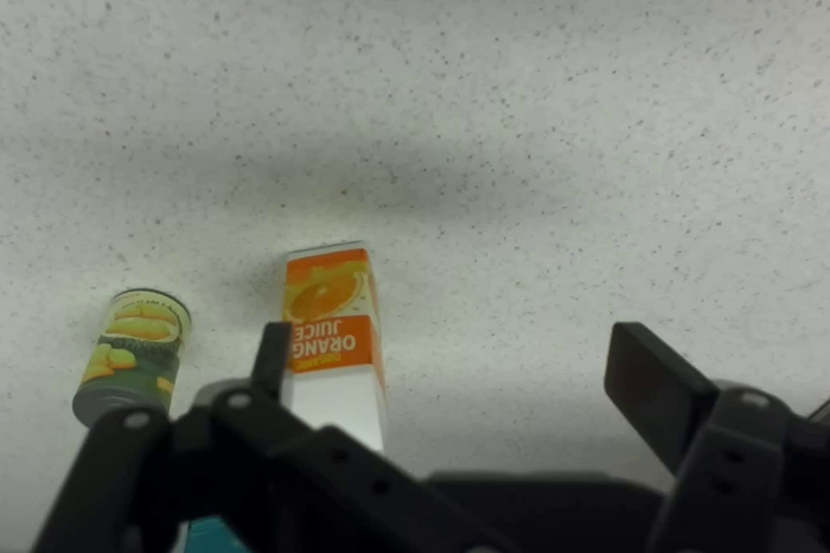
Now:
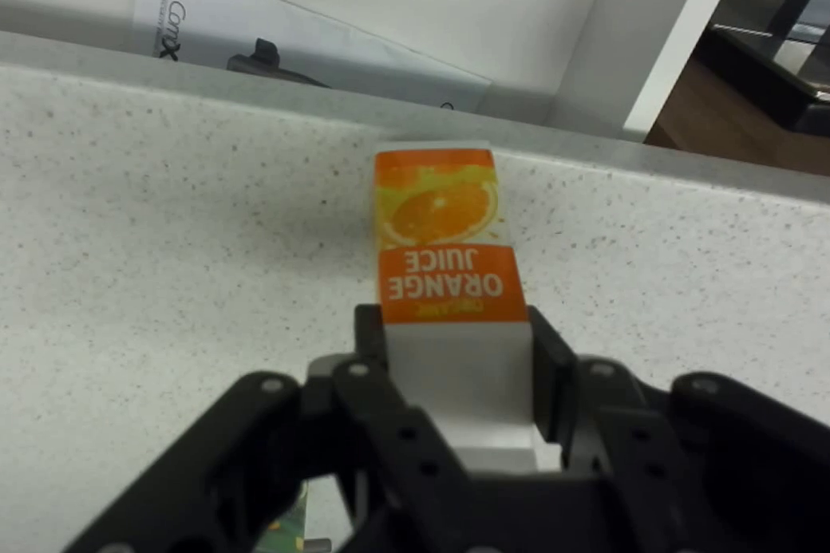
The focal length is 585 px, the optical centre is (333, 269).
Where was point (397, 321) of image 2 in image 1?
moved
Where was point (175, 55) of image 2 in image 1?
out of view
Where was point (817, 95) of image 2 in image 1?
out of view
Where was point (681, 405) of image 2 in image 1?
on the gripper
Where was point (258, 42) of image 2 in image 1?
out of view
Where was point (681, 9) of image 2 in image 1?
out of view
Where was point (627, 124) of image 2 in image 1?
out of view
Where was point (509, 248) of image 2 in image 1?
moved
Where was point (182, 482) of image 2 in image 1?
on the gripper
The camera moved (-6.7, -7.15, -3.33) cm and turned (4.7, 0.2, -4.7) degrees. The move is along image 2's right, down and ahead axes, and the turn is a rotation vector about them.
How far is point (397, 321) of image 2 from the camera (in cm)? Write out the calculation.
In image 1: it moved, so can't triangulate
Estimated depth ≈ 15.9 cm
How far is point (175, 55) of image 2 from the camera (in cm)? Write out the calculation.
In image 1: out of view, so can't triangulate
Estimated depth ≈ 35.4 cm
